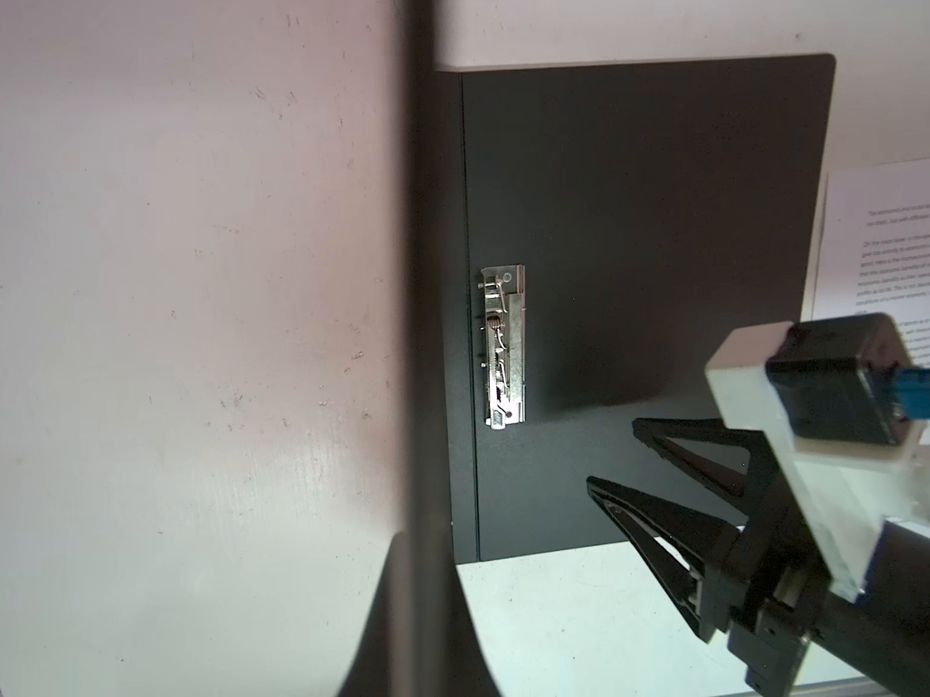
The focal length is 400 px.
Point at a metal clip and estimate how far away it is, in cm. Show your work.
Location: (505, 345)
Edge pixels: (501, 265), (501, 429)
Size in the image = 429 - 265 = 164 px
Actual size ≈ 10.3 cm
Distance = focal length × actual size / size in the image = 400 × 10.3 / 164 = 25.1 cm
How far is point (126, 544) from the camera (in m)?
0.270
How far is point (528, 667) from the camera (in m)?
0.324
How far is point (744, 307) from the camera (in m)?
0.273
